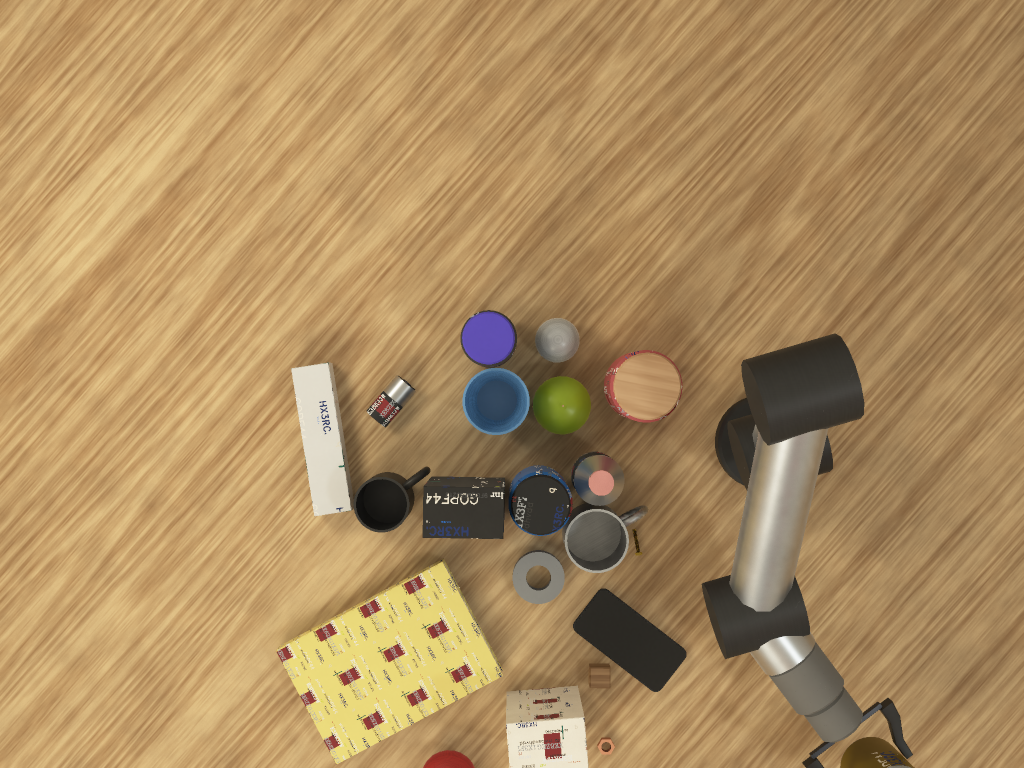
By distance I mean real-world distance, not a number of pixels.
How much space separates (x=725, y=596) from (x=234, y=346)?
2.294 feet

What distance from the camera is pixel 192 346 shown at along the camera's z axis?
1.789 meters

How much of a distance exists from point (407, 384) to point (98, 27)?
0.611 meters

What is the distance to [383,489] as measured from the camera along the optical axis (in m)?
1.786

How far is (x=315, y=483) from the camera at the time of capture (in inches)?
68.92

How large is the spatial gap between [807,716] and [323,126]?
3.099 feet

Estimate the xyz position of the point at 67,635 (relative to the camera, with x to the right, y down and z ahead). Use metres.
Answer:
(-0.573, 0.324, 1.790)

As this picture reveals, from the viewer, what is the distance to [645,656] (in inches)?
70.15

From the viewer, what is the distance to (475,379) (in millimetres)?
1703

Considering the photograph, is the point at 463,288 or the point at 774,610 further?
the point at 463,288

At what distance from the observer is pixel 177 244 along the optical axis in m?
1.789

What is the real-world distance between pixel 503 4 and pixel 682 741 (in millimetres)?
978

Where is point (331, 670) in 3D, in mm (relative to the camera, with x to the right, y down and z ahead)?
(-228, 363, 1756)

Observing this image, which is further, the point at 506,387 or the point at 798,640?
the point at 506,387

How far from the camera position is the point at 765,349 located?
178.9 centimetres

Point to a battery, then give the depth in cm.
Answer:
(391,401), 175.6 cm

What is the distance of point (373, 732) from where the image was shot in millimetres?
1756
